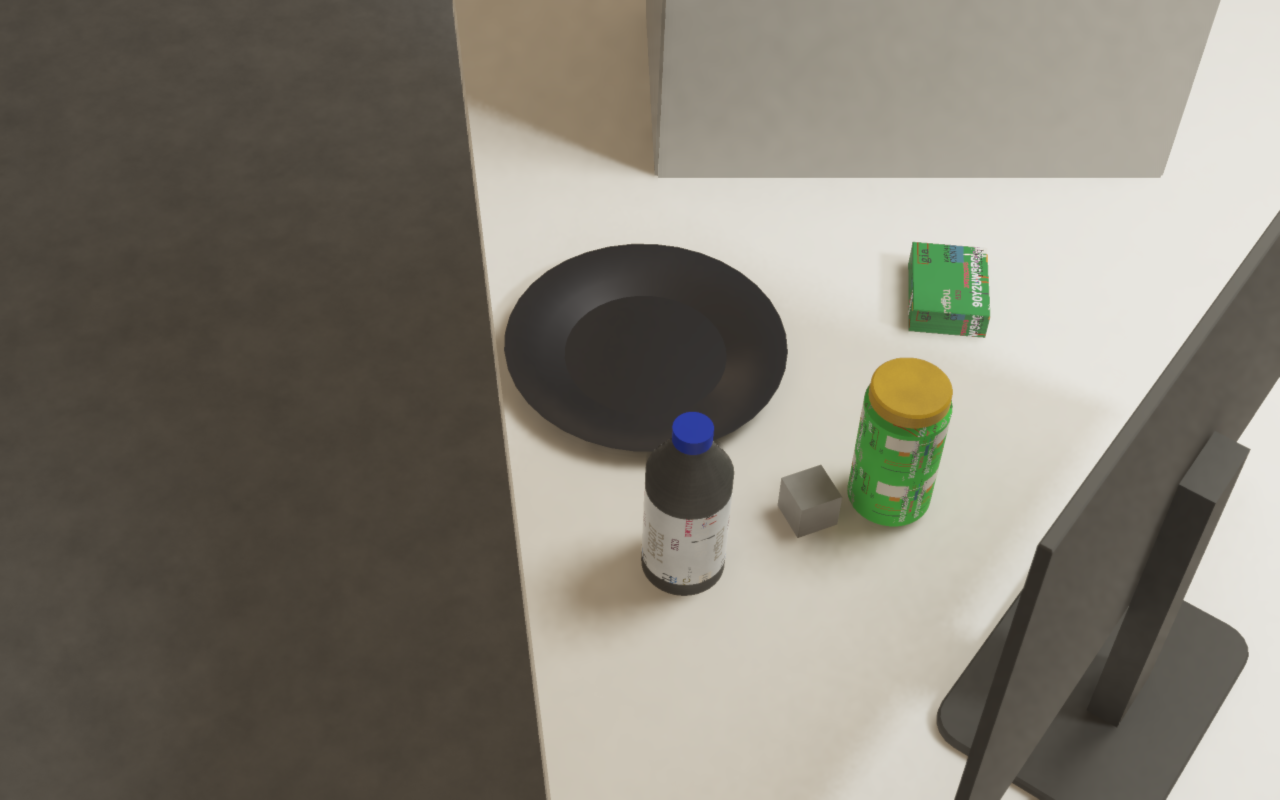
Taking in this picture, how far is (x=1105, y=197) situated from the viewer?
1.716 meters

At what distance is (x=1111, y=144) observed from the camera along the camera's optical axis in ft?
5.585

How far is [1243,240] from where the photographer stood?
5.518 feet

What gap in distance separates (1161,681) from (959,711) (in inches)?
6.24

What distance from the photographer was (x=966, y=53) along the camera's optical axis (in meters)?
1.615

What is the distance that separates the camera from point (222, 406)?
2419mm

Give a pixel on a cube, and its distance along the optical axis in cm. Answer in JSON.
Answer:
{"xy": [809, 501], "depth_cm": 141.8}

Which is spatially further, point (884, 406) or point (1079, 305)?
point (1079, 305)

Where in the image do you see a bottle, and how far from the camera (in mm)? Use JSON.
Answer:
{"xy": [686, 509], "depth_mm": 1316}

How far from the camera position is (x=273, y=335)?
8.224 feet

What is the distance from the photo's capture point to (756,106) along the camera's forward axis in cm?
165.4

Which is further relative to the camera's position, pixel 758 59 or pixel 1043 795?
pixel 758 59

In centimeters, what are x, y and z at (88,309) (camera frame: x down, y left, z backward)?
(-12.8, 77.9, -253.0)

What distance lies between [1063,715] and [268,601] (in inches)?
46.33

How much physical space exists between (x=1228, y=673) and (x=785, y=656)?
0.334 meters

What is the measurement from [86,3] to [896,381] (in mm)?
2075

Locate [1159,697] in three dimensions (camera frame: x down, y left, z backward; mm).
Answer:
(222, -388, -1338)

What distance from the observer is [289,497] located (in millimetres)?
2320

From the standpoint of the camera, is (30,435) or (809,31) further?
(30,435)
